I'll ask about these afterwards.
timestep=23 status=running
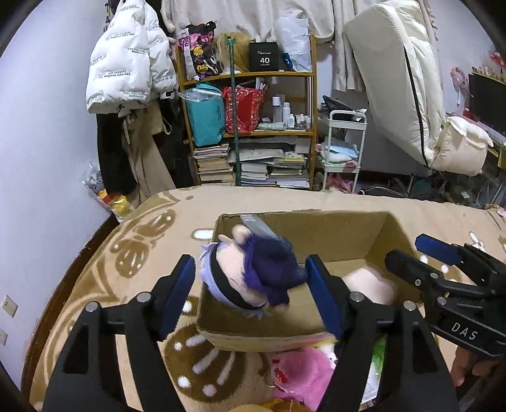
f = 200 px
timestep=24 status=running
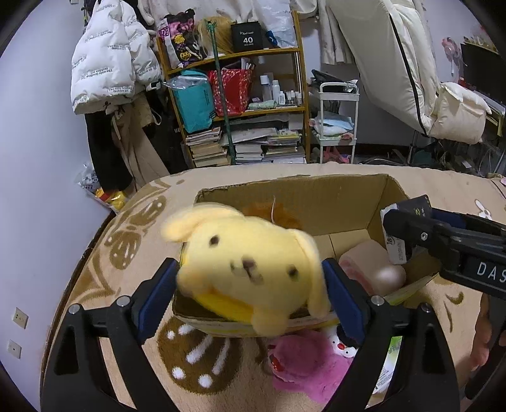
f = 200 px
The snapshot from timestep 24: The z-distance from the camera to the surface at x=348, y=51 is 71.1 centimeters.
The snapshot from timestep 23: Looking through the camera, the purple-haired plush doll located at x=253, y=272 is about 10.6 centimeters away.
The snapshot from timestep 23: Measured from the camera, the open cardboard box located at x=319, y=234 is 25.4 centimeters away.
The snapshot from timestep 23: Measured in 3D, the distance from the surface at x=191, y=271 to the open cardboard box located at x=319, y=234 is 19.7 centimeters.
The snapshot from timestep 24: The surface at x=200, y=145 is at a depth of 100.9 centimeters.
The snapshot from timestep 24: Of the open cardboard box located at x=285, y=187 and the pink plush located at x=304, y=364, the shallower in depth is the pink plush.
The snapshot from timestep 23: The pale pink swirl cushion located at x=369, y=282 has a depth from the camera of 20.6 centimeters.
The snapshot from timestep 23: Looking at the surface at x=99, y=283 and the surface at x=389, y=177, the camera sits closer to the surface at x=99, y=283.
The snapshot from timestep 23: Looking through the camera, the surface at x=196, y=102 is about 82.0 centimeters away.
